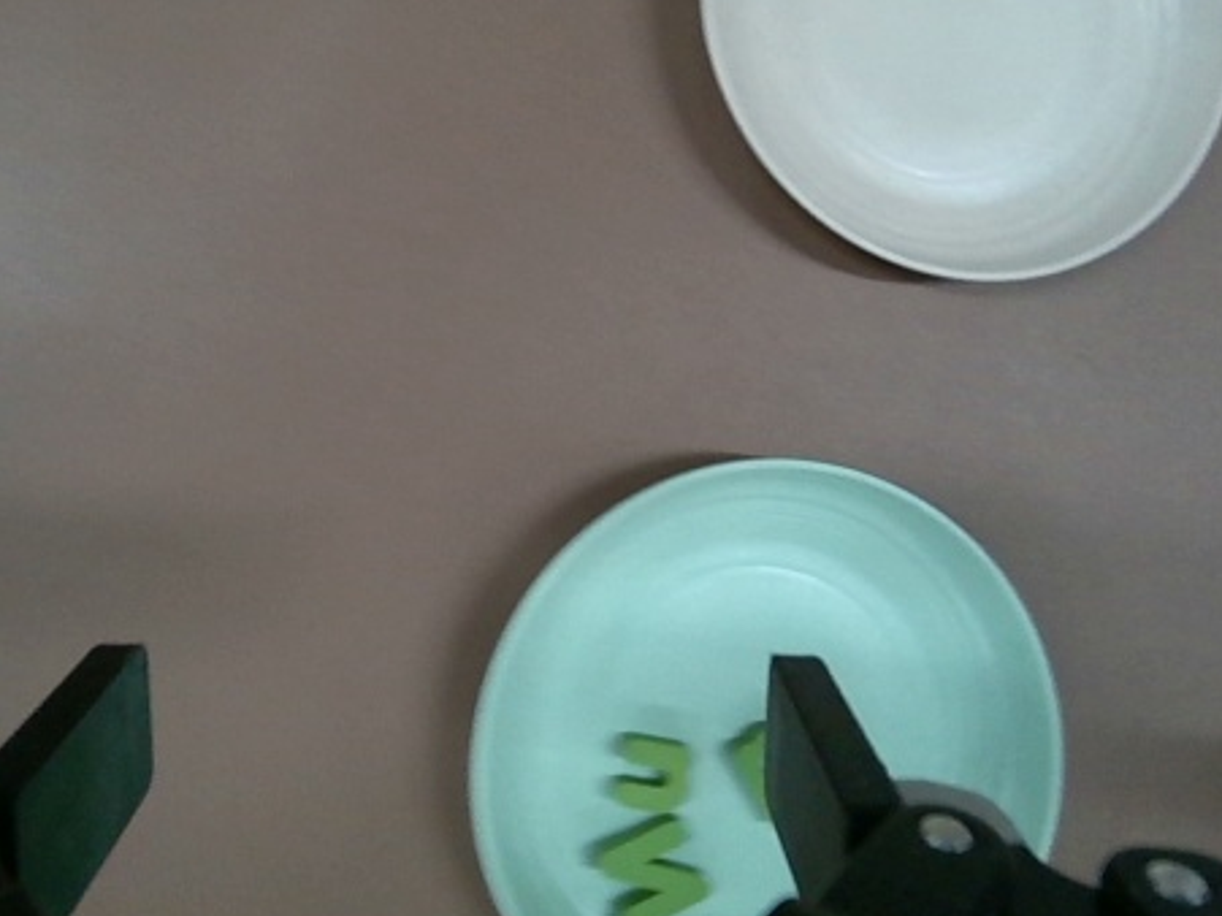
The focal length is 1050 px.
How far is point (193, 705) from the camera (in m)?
0.34
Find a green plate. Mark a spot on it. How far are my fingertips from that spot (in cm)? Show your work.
Where the fingertips would meet: at (460, 704), depth ≈ 16.4 cm
Green plate: at (629, 668), depth ≈ 35.4 cm
Ahead = object depth − fingertip depth = 35.4 − 16.4 = 19.0 cm
Right of the fingertips ≈ 4.5 cm
Down from the fingertips ≈ 6.0 cm
Total distance = √(ahead² + right² + down²) = √(19.0² + 4.5² + 6.0²) = 20.4 cm
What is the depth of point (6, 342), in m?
0.34
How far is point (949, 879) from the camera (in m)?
0.10
